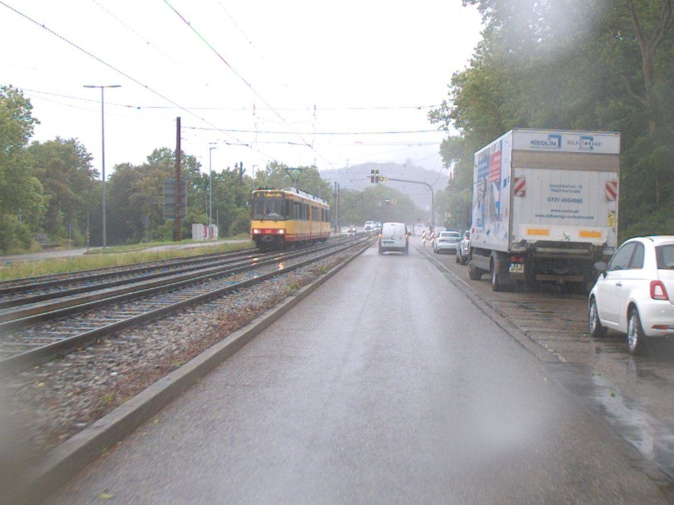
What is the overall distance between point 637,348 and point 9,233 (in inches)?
2887

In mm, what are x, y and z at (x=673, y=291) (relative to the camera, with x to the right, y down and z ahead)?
(4214, 472, 11863)

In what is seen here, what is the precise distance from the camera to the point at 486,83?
5725 cm

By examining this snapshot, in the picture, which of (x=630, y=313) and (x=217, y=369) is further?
(x=630, y=313)

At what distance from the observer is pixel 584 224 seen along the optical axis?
22.0 meters

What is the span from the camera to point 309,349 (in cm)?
1204

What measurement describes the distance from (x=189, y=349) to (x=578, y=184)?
13.1m

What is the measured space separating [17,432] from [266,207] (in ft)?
172

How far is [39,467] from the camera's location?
567 cm

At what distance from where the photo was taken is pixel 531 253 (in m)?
22.1

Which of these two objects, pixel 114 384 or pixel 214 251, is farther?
pixel 214 251

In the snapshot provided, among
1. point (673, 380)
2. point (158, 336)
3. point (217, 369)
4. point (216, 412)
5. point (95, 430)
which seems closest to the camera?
point (95, 430)

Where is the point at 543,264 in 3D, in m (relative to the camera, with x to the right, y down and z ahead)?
(4.82, 0.26, 22.28)

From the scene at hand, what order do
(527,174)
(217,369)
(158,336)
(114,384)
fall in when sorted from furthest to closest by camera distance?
(527,174) > (158,336) > (217,369) > (114,384)

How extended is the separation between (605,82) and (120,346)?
32.0 m

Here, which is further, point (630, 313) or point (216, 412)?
point (630, 313)

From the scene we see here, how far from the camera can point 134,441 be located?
691 cm

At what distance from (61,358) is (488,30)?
134 ft

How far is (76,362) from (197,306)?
7263 millimetres

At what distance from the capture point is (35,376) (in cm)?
958

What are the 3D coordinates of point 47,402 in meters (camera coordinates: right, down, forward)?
(-2.36, 1.16, 8.07)

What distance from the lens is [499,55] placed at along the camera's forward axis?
191 feet

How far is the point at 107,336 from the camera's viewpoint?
12460 millimetres
